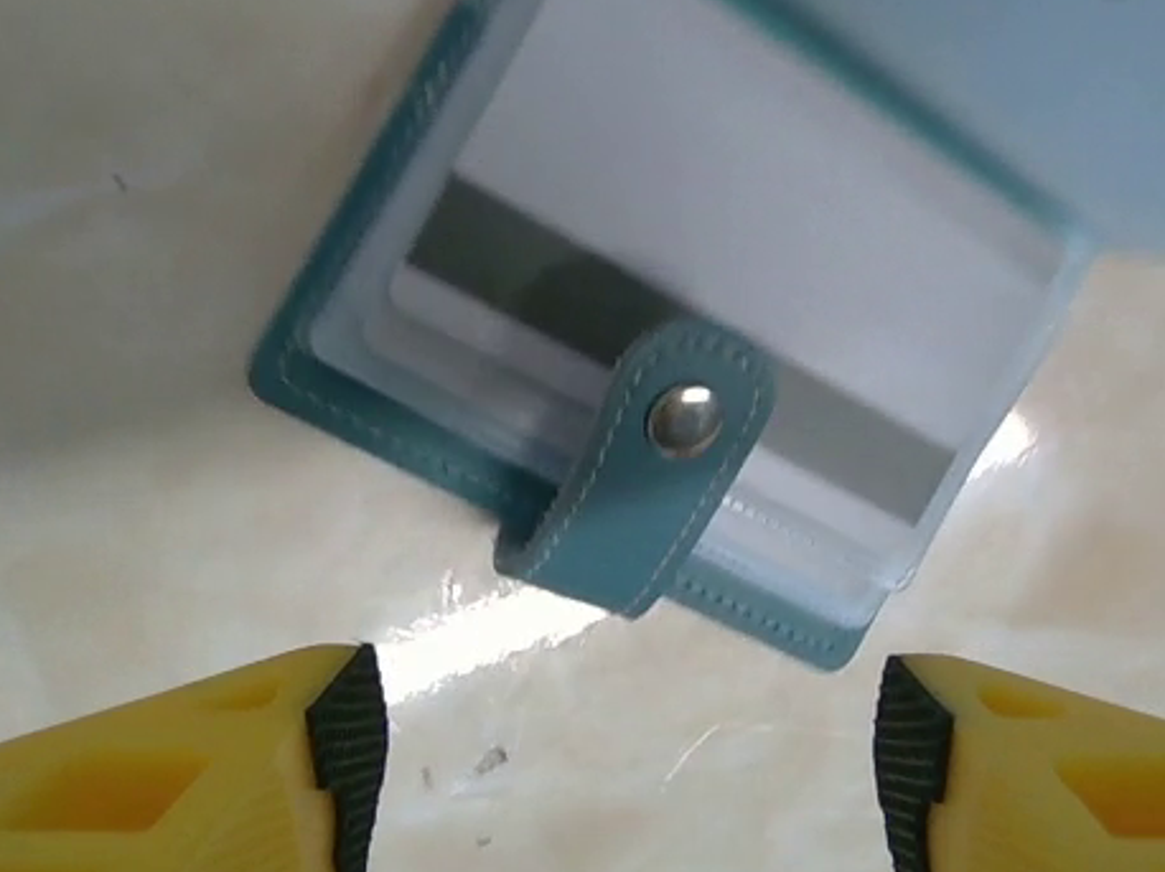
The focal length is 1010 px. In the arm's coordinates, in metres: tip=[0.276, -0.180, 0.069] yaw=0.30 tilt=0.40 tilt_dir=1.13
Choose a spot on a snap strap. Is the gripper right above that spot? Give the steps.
Snap strap: pixel (654, 453)
Going straight down, the gripper lands at: (550, 552)
Offset right in the image ≈ 0.012 m
Offset up in the image ≈ 0.014 m
Image right, in the arm's axes = (cos(yaw), sin(yaw)) = (cos(0.30), sin(0.30)) = (0.955, 0.296)
Image up, in the arm's axes = (-sin(yaw), cos(yaw)) = (-0.296, 0.955)
Move = offset right × image right + offset up × image up = 0.012 × (0.955, 0.296) + 0.014 × (-0.296, 0.955) = (0.007, 0.017) m
Target = tip + move = (0.276, -0.180) + (0.007, 0.017) = (0.283, -0.163) m
Distance to move = √(0.007² + 0.017²) = 0.018 m
Lined up (within 0.02 m)? 0.018 < 0.02, so yes
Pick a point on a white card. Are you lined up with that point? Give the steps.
White card: pixel (718, 224)
Going straight down, the gripper lands at: (550, 552)
Offset right in the image ≈ 0.025 m
Offset up in the image ≈ 0.041 m
Image right, in the arm's axes = (cos(yaw), sin(yaw)) = (cos(0.30), sin(0.30)) = (0.955, 0.296)
Image up, in the arm's axes = (-sin(yaw), cos(yaw)) = (-0.296, 0.955)
Move = offset right × image right + offset up × image up = 0.025 × (0.955, 0.296) + 0.041 × (-0.296, 0.955) = (0.012, 0.047) m
Target = tip + move = (0.276, -0.180) + (0.012, 0.047) = (0.288, -0.133) m
Distance to move = √(0.012² + 0.047²) = 0.049 m
Lined up (within 0.02 m)? 0.049 ≥ 0.02, so no
